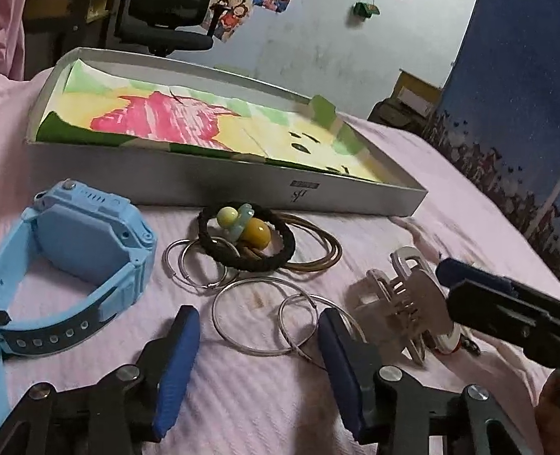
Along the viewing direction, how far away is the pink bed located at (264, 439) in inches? Roughly 2.9 inches
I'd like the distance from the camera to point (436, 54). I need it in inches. Roughly 98.0 inches
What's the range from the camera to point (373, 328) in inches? Roughly 5.4 inches
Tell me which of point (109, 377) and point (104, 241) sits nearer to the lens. Point (109, 377)
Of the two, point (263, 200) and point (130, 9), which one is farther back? Point (130, 9)
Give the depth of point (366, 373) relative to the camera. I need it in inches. Roughly 3.0 inches
